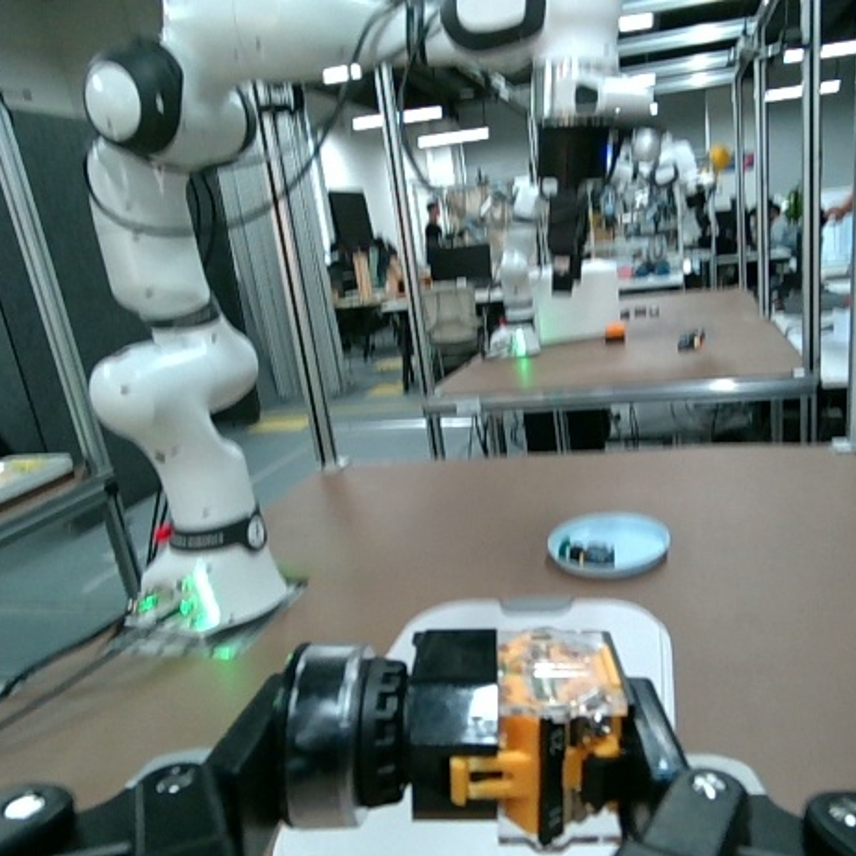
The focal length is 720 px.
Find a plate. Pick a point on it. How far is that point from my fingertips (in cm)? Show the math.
Where the fingertips would meet: pixel (466, 710), depth ≈ 16.4 cm
Plate: pixel (630, 539), depth ≈ 109.5 cm
Ahead = object depth − fingertip depth = 109.5 − 16.4 = 93.1 cm
Right of the fingertips ≈ 18.9 cm
Down from the fingertips ≈ 7.8 cm
Distance = √(ahead² + right² + down²) = √(93.1² + 18.9² + 7.8²) = 95.3 cm
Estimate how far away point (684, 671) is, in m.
0.792
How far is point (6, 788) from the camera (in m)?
0.724
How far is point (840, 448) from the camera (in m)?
1.428
